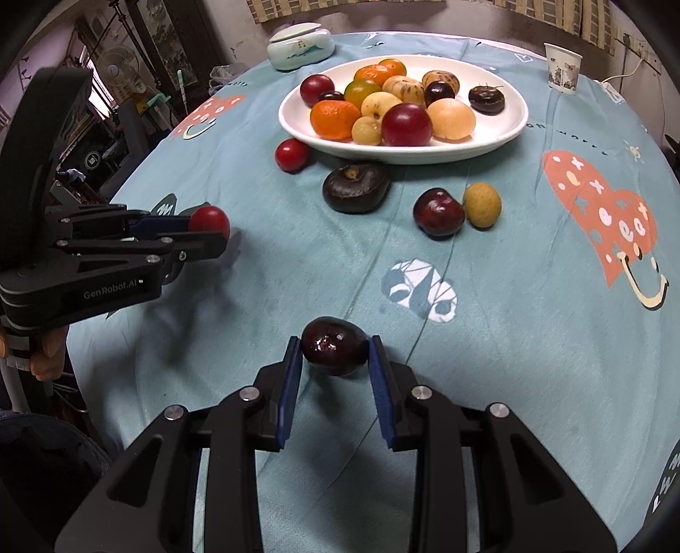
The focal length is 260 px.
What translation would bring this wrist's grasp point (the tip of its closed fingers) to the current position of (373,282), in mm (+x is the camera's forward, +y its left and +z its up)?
(24, -20, 34)

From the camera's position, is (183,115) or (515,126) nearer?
(515,126)

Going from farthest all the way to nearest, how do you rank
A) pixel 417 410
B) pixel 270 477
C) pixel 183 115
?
pixel 183 115, pixel 270 477, pixel 417 410

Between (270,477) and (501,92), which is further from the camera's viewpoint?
(501,92)

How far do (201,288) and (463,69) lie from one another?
374 mm

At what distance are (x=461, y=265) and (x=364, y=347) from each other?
0.079 metres

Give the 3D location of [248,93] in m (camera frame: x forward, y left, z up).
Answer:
(0.358, 0.156, 0.325)

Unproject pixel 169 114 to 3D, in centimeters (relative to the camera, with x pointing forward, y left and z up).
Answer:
(138.1, 126.0, 123.7)

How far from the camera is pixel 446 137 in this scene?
180mm

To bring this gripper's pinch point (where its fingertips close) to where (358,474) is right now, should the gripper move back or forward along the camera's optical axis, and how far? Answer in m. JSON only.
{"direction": "back", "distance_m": 0.025}

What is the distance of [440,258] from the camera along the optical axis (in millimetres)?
150

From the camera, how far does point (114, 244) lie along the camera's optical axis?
0.286 ft

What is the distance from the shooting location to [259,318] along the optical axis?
157 mm

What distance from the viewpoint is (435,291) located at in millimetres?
141

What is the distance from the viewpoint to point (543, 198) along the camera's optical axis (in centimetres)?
14.6

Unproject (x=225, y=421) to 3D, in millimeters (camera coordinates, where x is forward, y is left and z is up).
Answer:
(63, 32, -41)

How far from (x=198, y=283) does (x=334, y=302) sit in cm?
11.0

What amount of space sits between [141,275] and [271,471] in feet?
0.389

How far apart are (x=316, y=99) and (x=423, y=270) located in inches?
8.69

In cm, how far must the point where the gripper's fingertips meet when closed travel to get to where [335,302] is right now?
3.2

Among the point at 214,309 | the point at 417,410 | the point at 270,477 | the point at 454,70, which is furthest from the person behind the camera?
the point at 454,70

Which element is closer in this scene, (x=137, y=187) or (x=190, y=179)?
(x=190, y=179)

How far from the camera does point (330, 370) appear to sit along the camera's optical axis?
0.111 m

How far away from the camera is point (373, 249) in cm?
16.2

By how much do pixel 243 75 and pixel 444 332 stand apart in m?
0.629

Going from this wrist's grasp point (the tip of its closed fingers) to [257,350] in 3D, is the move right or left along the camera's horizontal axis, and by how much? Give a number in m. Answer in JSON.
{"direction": "left", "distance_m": 0.048}

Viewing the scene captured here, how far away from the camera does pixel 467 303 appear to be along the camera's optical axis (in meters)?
0.134
